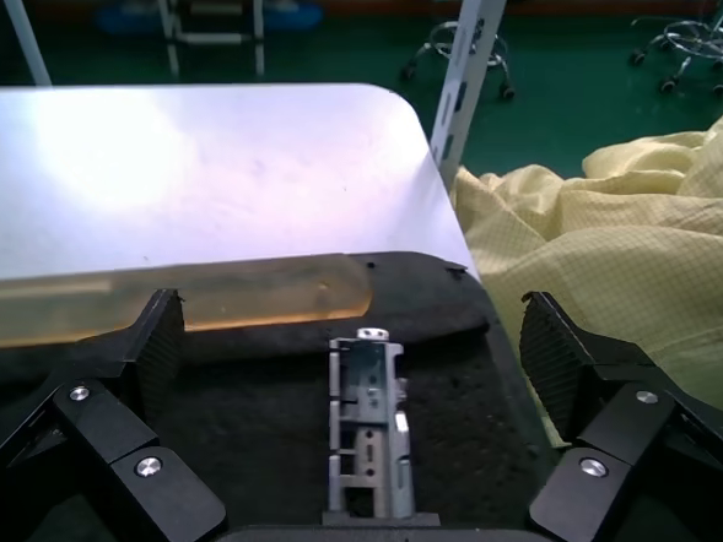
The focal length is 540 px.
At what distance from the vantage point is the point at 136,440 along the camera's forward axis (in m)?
0.085

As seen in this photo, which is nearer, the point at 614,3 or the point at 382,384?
the point at 382,384

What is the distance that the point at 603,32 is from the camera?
2.429 m

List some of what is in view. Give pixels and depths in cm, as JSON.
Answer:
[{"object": "black container", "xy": [266, 416], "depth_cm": 25.9}]

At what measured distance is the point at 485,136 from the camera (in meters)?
1.815

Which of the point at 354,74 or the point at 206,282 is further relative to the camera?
the point at 354,74

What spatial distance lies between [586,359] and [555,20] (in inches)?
106.68

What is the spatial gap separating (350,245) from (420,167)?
0.109m

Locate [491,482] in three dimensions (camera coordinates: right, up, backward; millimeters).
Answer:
(61, -100, -256)

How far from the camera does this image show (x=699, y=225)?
14.93 inches

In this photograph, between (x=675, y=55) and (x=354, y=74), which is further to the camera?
(x=675, y=55)

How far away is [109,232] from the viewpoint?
13.78 inches

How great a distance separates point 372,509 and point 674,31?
2.842 meters

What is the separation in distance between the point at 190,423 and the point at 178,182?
0.672 ft

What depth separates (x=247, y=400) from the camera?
26.3 centimetres

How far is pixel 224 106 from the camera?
46.1 centimetres

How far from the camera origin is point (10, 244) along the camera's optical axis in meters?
0.331

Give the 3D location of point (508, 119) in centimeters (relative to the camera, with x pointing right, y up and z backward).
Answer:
(50.7, 52.7, -190.2)
